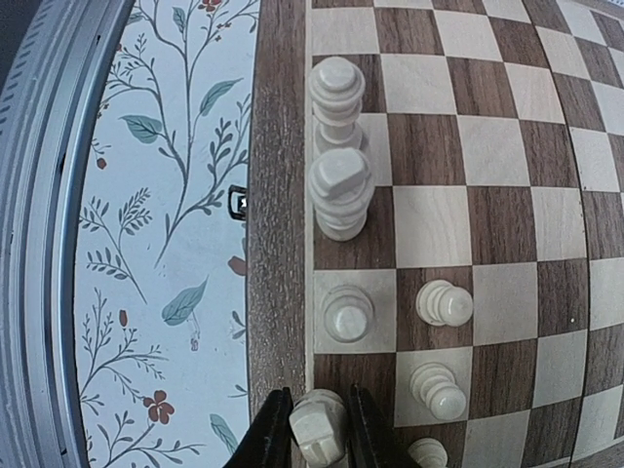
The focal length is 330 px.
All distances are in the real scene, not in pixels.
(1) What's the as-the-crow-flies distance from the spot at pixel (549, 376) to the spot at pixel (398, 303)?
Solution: About 75 mm apart.
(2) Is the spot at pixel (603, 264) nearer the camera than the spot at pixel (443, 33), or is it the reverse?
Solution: The spot at pixel (603, 264).
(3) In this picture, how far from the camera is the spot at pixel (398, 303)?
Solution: The camera is 115 mm from the spot at pixel (398, 303).
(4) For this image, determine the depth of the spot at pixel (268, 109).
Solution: Approximately 130 mm.
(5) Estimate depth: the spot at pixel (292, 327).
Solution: 117 mm or so.
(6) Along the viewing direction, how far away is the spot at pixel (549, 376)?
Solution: About 104 mm.
